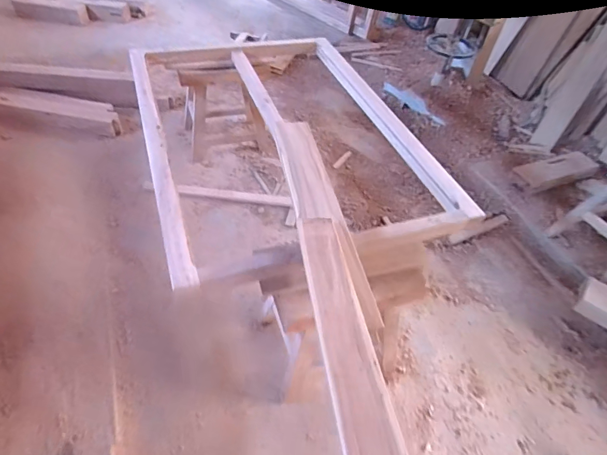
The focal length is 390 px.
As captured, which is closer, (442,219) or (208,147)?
(442,219)

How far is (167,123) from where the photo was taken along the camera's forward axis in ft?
7.613

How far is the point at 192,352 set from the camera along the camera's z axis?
4.742ft

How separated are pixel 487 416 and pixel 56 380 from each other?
149.0 centimetres

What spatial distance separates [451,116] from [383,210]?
0.913 meters

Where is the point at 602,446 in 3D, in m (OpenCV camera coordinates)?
(0.962, 0.709, 1.267)

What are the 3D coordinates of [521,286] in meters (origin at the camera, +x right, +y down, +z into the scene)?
(0.966, 0.260, 1.740)

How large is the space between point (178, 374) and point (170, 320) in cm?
21.5

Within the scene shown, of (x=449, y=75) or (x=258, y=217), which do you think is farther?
(x=449, y=75)

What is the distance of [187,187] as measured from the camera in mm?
2005

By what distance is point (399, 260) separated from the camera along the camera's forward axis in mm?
1160

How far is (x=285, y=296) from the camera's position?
1.070 metres

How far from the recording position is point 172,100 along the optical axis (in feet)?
8.190

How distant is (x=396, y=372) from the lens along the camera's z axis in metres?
1.474

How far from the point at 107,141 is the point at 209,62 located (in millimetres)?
805

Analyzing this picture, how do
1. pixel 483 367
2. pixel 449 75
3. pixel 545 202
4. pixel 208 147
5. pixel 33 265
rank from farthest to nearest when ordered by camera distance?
pixel 449 75 → pixel 208 147 → pixel 545 202 → pixel 33 265 → pixel 483 367

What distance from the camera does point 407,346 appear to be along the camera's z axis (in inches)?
61.78

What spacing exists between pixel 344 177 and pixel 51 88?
1845mm

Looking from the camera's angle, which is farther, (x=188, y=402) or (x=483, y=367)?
(x=483, y=367)

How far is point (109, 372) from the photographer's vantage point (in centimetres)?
137.3

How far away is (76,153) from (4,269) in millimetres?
788

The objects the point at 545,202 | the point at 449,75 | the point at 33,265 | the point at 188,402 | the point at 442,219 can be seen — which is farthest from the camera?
the point at 449,75

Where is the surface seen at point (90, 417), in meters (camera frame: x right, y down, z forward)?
(-0.685, 0.612, 1.264)
